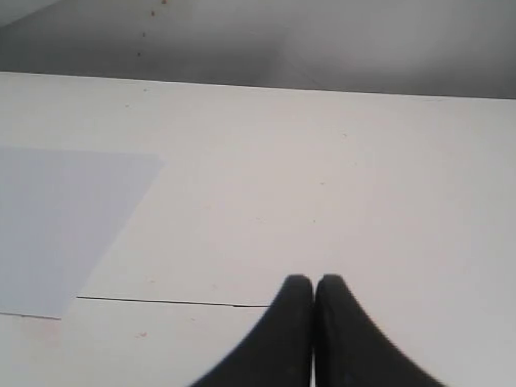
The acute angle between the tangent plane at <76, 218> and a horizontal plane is 0 degrees.
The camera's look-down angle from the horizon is 34 degrees.
